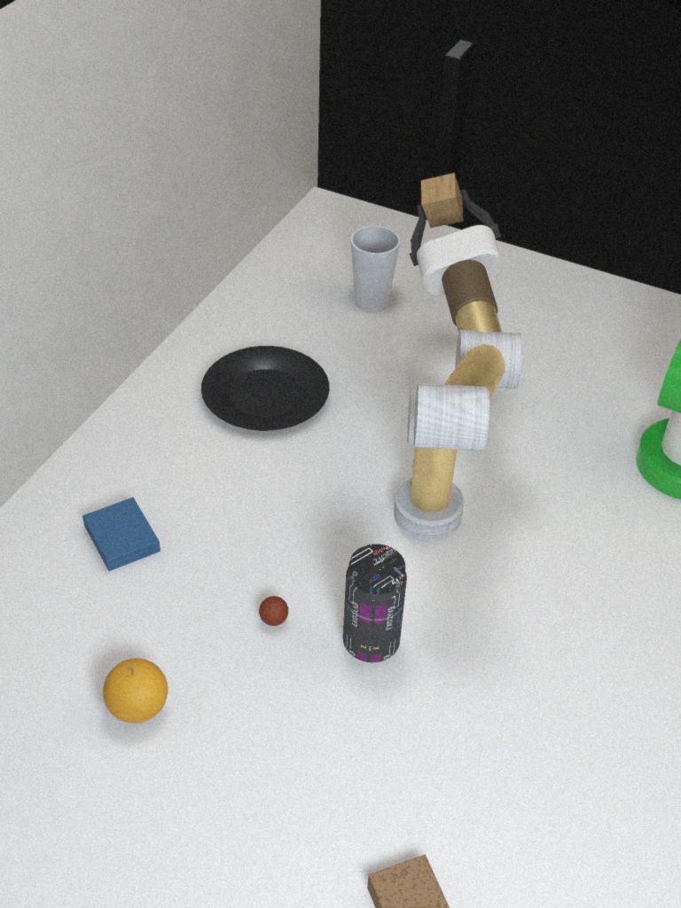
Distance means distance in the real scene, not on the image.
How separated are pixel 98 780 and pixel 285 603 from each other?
27.6 centimetres

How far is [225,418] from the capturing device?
59.65 inches

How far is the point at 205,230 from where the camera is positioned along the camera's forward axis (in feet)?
5.414

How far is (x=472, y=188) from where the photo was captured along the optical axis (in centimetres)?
369.8

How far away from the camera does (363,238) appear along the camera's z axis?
167.7cm

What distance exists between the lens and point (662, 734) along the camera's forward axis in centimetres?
120.9

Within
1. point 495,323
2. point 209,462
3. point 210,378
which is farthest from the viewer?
point 210,378

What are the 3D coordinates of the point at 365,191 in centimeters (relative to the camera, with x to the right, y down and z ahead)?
(8.1, -84.4, 366.8)

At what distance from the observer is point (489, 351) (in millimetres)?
1271

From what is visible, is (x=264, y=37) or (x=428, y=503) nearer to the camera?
(x=428, y=503)

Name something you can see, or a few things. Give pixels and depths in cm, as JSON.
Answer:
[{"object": "plate", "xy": [265, 387], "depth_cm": 157.6}, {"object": "block", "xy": [442, 200], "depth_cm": 145.3}]

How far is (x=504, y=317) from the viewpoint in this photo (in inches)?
67.34

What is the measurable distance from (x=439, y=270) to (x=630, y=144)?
9.236ft

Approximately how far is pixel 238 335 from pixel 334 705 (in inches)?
25.11

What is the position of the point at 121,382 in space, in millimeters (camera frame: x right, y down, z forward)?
(-303, -98, 1576)

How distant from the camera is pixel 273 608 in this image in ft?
4.174

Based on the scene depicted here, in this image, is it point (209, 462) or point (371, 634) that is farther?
point (209, 462)

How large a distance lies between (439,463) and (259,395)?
1.135 ft
